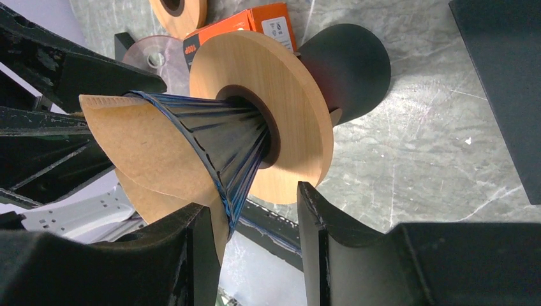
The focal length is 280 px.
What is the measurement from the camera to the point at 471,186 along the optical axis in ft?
0.817

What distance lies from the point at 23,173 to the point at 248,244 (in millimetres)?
512

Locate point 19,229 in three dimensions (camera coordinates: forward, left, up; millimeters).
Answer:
(400, 374, -113)

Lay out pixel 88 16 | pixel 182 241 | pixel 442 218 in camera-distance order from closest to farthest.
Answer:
1. pixel 182 241
2. pixel 442 218
3. pixel 88 16

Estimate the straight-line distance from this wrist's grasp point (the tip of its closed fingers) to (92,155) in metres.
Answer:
0.102

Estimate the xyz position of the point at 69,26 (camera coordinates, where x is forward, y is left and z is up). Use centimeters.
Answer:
(68.3, 51.3, 31.3)

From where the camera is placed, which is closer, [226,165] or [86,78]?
[226,165]

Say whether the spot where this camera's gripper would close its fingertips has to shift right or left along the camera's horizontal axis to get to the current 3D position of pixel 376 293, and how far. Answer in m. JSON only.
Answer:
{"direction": "right", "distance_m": 0.021}

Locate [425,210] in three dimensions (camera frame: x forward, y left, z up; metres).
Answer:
(0.291, -0.159, -0.062)

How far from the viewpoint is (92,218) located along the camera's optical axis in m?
0.492

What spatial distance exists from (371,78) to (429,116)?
6.5cm

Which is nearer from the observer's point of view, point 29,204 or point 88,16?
point 29,204

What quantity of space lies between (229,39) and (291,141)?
6.9 centimetres

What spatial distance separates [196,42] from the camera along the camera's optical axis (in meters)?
0.323

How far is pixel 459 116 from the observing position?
229mm

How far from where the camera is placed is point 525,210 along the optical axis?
9.05 inches

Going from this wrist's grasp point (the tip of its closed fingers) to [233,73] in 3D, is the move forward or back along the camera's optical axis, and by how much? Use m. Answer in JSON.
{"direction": "forward", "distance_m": 0.019}

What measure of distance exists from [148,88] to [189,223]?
0.475ft

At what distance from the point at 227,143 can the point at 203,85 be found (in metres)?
0.080

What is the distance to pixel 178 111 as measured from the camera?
0.393 feet

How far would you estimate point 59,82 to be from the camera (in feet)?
0.579

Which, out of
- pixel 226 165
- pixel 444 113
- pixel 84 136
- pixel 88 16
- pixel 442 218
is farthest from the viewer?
pixel 88 16

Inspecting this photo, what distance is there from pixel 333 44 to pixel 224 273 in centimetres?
77.9

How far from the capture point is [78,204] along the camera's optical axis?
1.583 feet

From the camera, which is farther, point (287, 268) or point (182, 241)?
point (287, 268)

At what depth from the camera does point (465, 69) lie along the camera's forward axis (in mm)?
212

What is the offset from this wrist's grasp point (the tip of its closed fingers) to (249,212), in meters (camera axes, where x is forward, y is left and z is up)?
(0.396, 0.045, -0.101)
